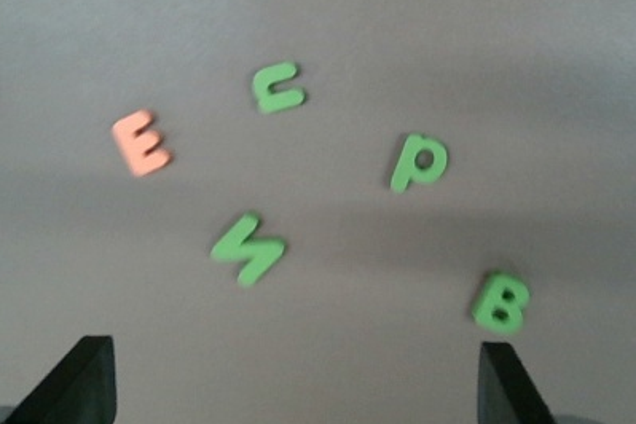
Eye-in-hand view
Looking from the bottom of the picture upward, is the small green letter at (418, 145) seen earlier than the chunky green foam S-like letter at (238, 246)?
no
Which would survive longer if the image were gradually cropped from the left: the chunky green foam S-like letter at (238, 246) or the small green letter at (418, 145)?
the small green letter
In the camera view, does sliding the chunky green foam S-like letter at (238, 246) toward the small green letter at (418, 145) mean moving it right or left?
right
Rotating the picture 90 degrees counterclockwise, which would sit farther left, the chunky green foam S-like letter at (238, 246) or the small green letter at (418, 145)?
the small green letter
